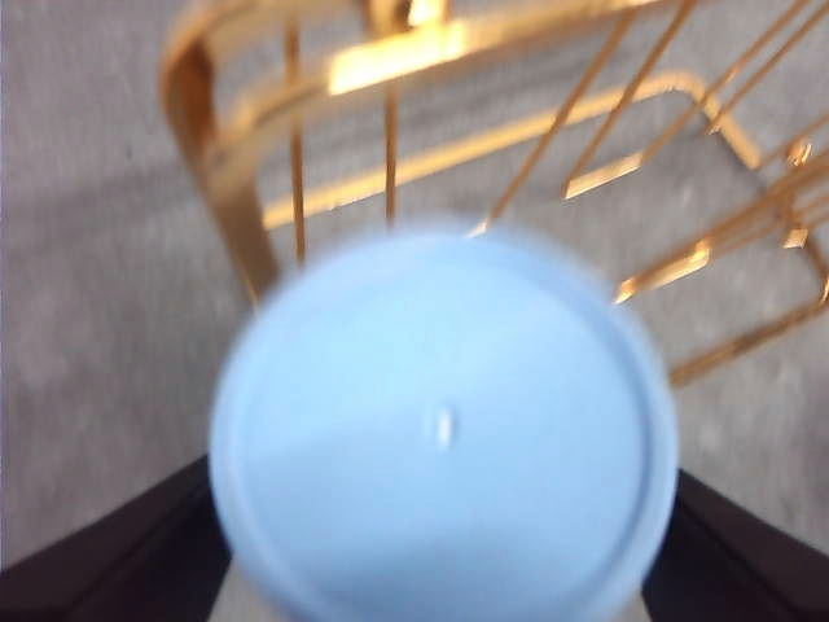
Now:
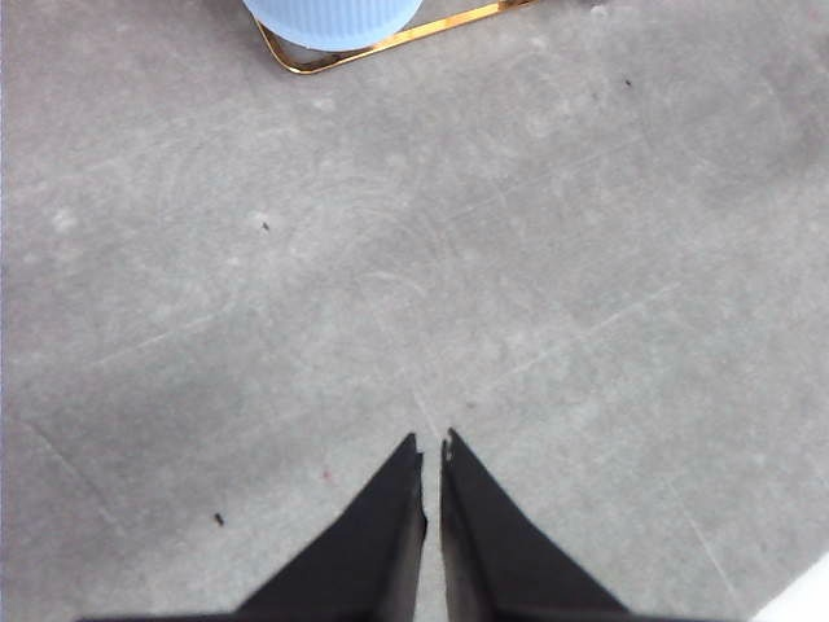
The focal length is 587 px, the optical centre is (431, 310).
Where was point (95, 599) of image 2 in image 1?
out of view
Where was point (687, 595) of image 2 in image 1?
out of view
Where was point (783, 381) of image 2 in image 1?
out of view
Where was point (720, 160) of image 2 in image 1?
out of view
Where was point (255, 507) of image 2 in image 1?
out of view
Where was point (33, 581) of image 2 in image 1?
out of view
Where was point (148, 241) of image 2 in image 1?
out of view
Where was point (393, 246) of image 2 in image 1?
out of view
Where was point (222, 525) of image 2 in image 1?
out of view
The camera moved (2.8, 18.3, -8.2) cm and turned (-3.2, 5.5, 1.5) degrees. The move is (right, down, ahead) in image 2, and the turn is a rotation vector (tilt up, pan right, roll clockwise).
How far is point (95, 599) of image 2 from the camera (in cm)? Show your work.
Match in image 1: out of view, so can't triangulate
Depth by eye ≈ 21.4 cm
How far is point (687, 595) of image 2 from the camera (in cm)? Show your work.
Match in image 1: out of view, so can't triangulate
Depth by eye ≈ 26.3 cm
